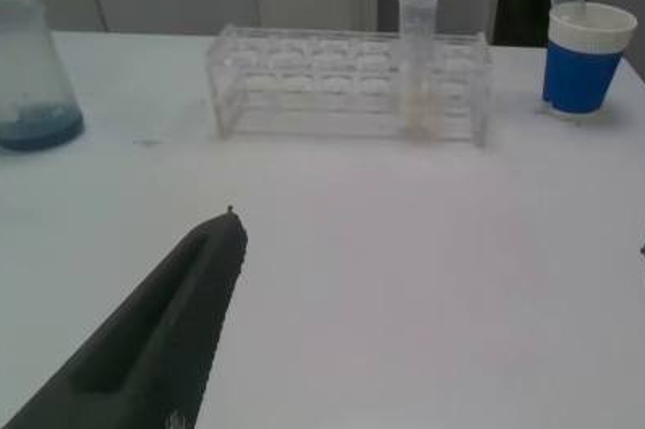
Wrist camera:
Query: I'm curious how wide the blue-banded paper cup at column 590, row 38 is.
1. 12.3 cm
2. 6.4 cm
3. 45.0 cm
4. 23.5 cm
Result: 2
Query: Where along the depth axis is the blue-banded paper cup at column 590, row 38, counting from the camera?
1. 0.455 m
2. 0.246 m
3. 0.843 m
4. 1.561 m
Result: 1
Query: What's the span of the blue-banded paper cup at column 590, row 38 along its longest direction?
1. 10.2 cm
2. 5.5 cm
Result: 1
